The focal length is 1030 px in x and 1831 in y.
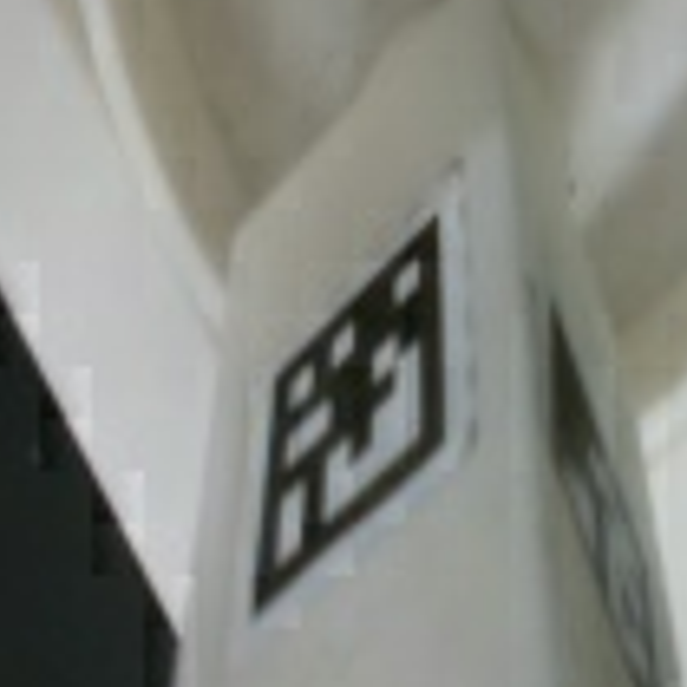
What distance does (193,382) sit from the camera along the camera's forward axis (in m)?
0.139

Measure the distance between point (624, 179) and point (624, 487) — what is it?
0.048 meters

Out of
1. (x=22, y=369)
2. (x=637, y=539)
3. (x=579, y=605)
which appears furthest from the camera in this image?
(x=22, y=369)

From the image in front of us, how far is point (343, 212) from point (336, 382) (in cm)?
1.7

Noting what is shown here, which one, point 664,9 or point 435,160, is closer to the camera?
point 435,160

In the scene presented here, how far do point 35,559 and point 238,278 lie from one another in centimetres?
7.8

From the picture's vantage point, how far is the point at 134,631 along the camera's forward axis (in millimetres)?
182

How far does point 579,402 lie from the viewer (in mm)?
91

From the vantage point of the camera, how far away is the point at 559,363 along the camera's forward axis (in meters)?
0.089

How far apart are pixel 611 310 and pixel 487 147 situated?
0.050m

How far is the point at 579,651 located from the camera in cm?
6.8

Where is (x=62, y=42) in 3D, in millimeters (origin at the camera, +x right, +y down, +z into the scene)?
(-34, -21, 133)

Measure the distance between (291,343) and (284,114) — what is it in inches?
1.95

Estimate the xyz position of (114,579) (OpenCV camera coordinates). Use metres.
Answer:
(-0.038, 0.023, 0.180)

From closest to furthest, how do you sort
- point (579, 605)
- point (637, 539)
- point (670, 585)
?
point (579, 605)
point (637, 539)
point (670, 585)

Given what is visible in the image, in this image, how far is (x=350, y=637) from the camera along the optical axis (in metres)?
0.077

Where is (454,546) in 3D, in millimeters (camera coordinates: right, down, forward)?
(8, 8, 74)

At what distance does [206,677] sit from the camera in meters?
0.088

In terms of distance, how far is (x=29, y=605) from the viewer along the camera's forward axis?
0.604ft

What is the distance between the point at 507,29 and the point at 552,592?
0.170 ft

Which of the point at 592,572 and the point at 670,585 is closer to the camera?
the point at 592,572

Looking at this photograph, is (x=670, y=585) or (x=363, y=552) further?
(x=670, y=585)

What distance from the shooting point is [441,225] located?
9.5 cm
